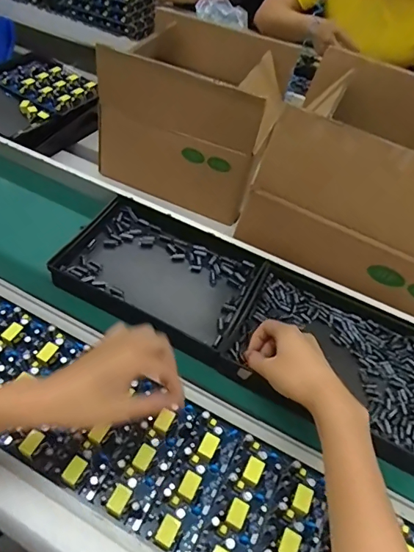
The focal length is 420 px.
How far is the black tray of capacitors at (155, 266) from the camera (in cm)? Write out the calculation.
Edge pixels: (65, 245), (234, 330)
True size ≈ 23.9 cm
Size in the image = sqrt((234 - 65)^2 + (330 - 245)^2) = 189 px
Depth = focal length * true size / size in the image = 420 * 23.9 / 189 = 53.1 cm
